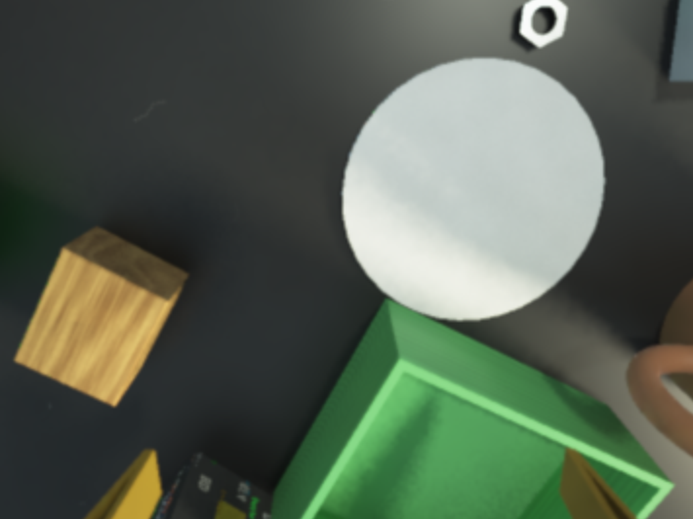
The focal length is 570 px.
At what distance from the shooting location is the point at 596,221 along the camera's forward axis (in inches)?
7.91

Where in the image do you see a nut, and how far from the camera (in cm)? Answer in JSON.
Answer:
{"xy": [555, 20], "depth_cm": 18.1}

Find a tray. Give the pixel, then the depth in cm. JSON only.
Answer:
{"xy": [446, 494], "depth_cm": 23.7}

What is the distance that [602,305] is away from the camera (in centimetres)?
21.5

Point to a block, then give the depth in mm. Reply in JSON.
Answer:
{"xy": [100, 315], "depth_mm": 183}

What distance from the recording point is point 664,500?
243mm

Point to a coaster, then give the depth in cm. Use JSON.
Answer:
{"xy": [473, 188], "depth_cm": 19.7}

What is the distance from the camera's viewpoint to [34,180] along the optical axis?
0.198 meters

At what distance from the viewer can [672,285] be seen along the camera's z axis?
21.3cm

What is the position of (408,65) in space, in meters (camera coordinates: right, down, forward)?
(0.021, -0.062, 0.189)

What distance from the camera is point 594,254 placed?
0.209 metres

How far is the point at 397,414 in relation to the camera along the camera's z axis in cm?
22.5

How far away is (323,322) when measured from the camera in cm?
21.5
